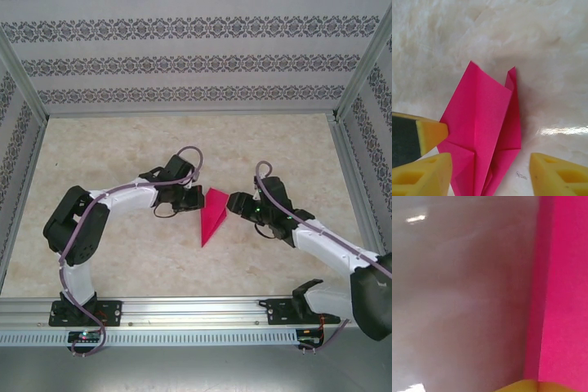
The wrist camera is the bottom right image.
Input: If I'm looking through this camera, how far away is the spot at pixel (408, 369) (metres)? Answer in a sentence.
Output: The camera is separated from the spot at pixel (408, 369) by 0.131 m.
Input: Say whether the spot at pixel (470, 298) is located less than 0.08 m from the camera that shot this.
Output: no
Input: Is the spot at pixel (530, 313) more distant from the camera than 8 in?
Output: no
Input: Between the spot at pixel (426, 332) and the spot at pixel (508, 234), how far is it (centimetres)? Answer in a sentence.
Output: The direct distance between the spot at pixel (508, 234) and the spot at pixel (426, 332) works out to 4.8 cm.
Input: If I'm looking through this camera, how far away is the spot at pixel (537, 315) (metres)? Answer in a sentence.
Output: Relative to the camera, the spot at pixel (537, 315) sits at a depth of 0.155 m.
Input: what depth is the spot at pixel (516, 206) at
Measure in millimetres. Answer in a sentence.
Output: Along the camera's viewing axis, the spot at pixel (516, 206) is 137 mm out.
